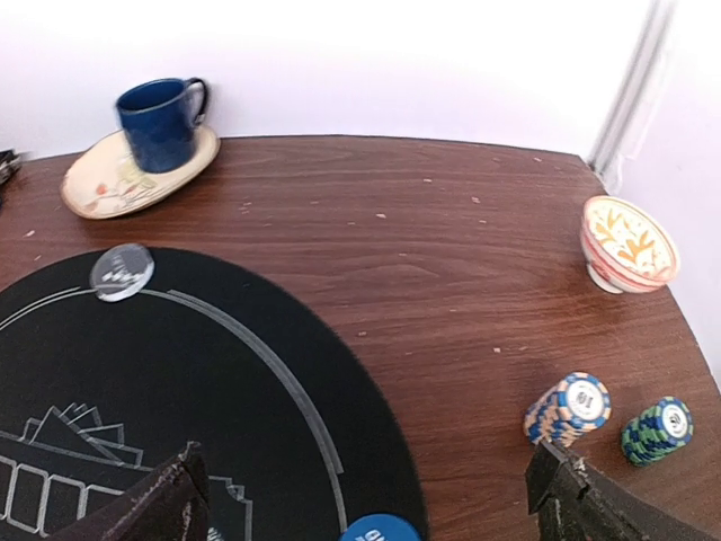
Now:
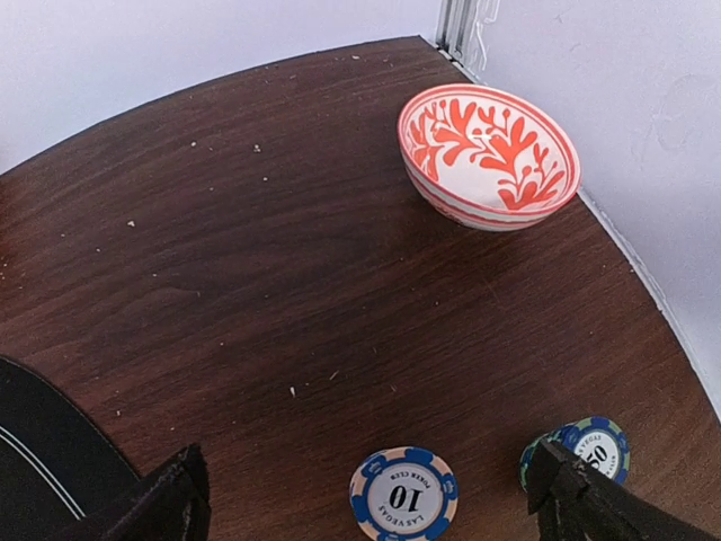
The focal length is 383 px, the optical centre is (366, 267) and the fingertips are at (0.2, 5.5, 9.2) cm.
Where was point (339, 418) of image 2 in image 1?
[523, 374]
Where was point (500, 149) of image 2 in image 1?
[631, 247]
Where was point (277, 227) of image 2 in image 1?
[492, 253]
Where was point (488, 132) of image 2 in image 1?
[626, 234]
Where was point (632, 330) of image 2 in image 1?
[693, 380]
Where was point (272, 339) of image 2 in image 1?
[487, 317]
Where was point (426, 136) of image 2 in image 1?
[591, 226]
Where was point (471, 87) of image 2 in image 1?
[623, 202]
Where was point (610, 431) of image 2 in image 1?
[682, 408]
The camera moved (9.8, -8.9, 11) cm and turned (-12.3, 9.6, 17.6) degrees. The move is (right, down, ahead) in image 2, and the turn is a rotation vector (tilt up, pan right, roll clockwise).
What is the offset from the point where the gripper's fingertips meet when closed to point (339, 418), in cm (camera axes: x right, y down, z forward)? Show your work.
Same point in image 1: (523, 374)
Lens distortion: noticeable, but triangulation still works here
Without the rotation = (523, 374) rotated by (12.3, -9.6, -17.6) degrees = (461, 248)
Disparity in y = 248 - 418 = -170 px
Pixels from centre = 248 - 267 = -19 px
Depth = (focal length * move down - pixels from centre * move ahead) / disparity = (383 * (-8.9) - (-19) * 11) / (-170) = (-3408.7 - (-209)) / (-170) = -3199.7 / (-170) = 18.8 cm
Right of the camera ≈ -1.4 cm
Down from the camera ≈ 7.8 cm
Offset = (right, down, depth) - fingertips = (-1.4, 7.8, 18.8) - (0.2, 5.5, 9.2) = (-1.6, 2.3, 9.6) cm
Between the fingers? no
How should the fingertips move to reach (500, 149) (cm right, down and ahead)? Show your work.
Same point in image 1: (631, 247)
Lens distortion: too large to triangulate
Estimated depth ≈ 25.4 cm
Right of the camera ≈ 9.6 cm
Down from the camera ≈ -8.5 cm
Offset = (right, down, depth) - fingertips = (9.6, -8.5, 25.4) - (0.2, 5.5, 9.2) = (9.4, -14.0, 16.2) cm
Between the fingers? no
